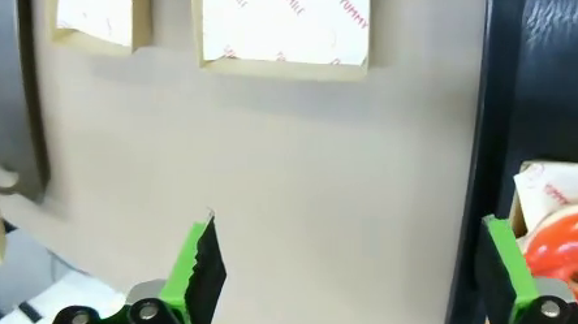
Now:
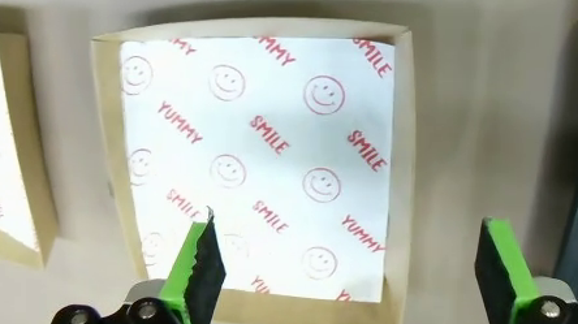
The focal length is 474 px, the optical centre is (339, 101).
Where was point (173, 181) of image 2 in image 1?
out of view
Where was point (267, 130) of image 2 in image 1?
out of view
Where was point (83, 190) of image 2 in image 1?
[173, 0]
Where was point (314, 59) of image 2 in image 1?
out of view
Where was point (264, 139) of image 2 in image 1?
out of view
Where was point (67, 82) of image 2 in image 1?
out of view
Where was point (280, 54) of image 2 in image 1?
out of view
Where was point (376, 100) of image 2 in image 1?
out of view
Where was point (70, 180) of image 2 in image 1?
out of view
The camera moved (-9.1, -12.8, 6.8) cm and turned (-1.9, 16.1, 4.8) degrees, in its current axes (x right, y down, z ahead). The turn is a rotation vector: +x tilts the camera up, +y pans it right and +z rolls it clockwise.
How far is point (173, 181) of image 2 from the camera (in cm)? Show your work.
In image 1: out of view, so can't triangulate
Depth: about 22.5 cm
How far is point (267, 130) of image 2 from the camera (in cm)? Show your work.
In image 1: out of view, so can't triangulate
Depth: about 21.2 cm
